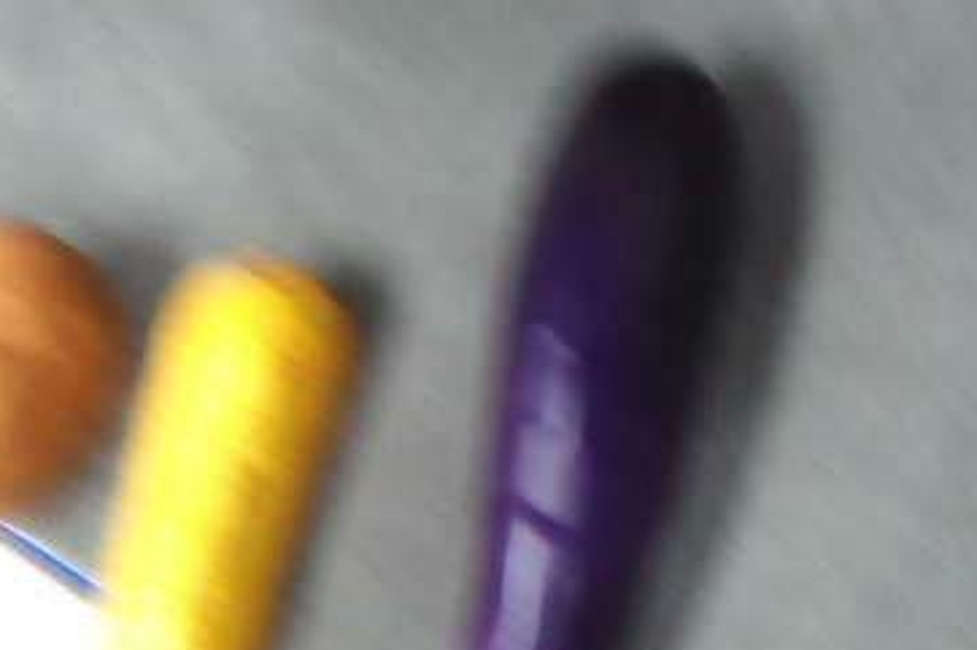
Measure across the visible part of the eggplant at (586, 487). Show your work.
True size: about 3.9 cm
Endpoints: (492, 464), (668, 507)
Size in pixels = sqrt((668 - 492)^2 + (507 - 464)^2) = 181 px
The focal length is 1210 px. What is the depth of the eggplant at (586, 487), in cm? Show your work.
Distance = focal length * true size / size in pixels = 1210 * 3.9 / 181 = 26.1 cm
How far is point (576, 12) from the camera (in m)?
0.316
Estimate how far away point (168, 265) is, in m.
0.362
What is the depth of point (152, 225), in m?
0.367
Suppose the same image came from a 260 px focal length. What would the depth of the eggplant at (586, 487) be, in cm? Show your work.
Distance = focal length * true size / size in pixels = 260 * 3.9 / 181 = 5.6 cm
